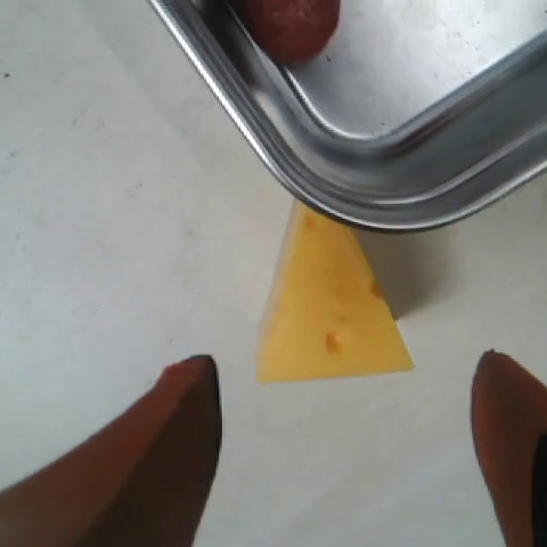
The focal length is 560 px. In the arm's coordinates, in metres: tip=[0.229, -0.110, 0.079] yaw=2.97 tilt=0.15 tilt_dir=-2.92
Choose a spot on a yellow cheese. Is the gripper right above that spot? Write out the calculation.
Yellow cheese: at (328, 327)
Spot straight below the gripper: (322, 302)
Offset right in the image ≈ 0.002 m
Offset up in the image ≈ -0.008 m
Image right, in the arm's axes = (cos(yaw), sin(yaw)) = (cos(2.97), sin(2.97)) = (-0.985, 0.171)
Image up, in the arm's axes = (-sin(yaw), cos(yaw)) = (-0.171, -0.985)
Move = offset right × image right + offset up × image up = 0.002 × (-0.985, 0.171) + (-0.008) × (-0.171, -0.985) = (-0.001, 0.008) m
Target = tip + move = (0.229, -0.110) + (-0.001, 0.008) = (0.228, -0.102) m
Distance to move = √((-0.001)² + 0.008²) = 0.008 m
Lined up (within 0.02 m)? 0.008 < 0.02, so yes
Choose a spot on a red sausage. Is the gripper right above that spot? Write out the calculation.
Red sausage: at (293, 29)
Spot straight below the gripper: (322, 302)
Offset right in the image ≈ -0.005 m
Offset up in the image ≈ 0.078 m
Image right, in the arm's axes = (cos(yaw), sin(yaw)) = (cos(2.97), sin(2.97)) = (-0.985, 0.171)
Image up, in the arm's axes = (-sin(yaw), cos(yaw)) = (-0.171, -0.985)
Move = offset right × image right + offset up × image up = -0.005 × (-0.985, 0.171) + 0.078 × (-0.171, -0.985) = (-0.008, -0.078) m
Target = tip + move = (0.229, -0.110) + (-0.008, -0.078) = (0.221, -0.188) m
Distance to move = √((-0.008)² + (-0.078)²) = 0.078 m
Lined up (within 0.02 m)? 0.078 ≥ 0.02, so no
